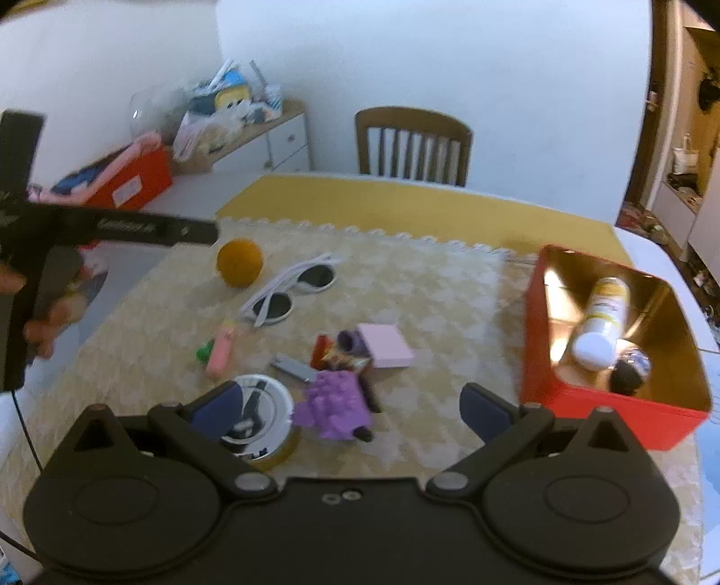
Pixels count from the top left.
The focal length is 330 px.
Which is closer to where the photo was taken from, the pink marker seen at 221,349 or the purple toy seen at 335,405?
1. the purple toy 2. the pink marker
1. the purple toy
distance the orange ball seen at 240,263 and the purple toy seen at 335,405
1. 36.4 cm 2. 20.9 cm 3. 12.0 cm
2. 20.9 cm
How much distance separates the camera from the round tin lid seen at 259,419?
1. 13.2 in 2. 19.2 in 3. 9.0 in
3. 9.0 in
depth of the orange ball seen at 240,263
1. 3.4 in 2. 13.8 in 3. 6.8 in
2. 13.8 in
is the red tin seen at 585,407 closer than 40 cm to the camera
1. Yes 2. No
1. Yes
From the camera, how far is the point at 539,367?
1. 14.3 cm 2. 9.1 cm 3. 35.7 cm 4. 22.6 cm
4. 22.6 cm
